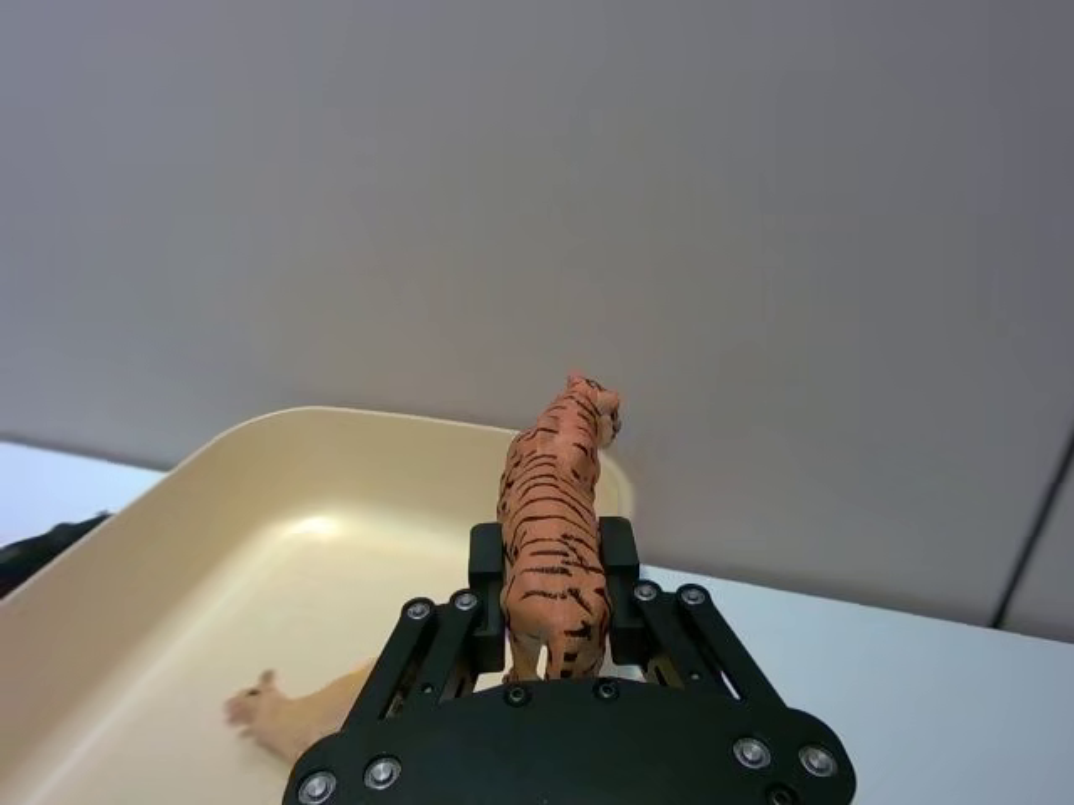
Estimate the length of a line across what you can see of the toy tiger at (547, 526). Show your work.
Real size ≈ 2.4 cm
Opposite edges: (501, 524), (598, 530)
Size in pixels = √((598 − 501)² + (530 − 524)²) = 97 px
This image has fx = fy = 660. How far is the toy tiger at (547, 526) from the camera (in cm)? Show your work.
Distance from the camera = focal length × real size ÷ size in pixels = 660 × 2.4 ÷ 97 = 16.3 cm
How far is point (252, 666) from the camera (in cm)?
34.3
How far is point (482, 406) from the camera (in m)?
0.372
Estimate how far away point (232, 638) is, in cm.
35.8
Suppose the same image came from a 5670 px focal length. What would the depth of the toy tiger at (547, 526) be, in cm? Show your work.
Distance from the camera = focal length × real size ÷ size in pixels = 5670 × 2.4 ÷ 97 = 140.3 cm
